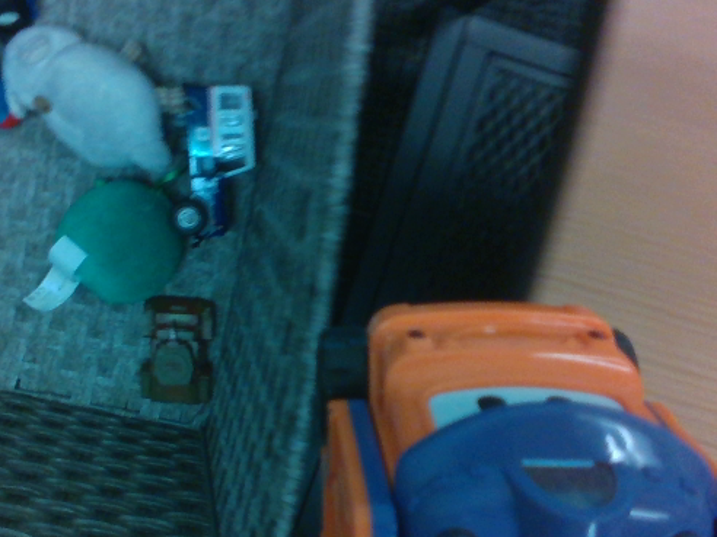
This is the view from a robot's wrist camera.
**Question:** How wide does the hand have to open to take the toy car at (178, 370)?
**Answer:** 0.040 m

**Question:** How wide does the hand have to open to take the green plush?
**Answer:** 0.067 m

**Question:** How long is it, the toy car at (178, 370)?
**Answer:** 0.077 m

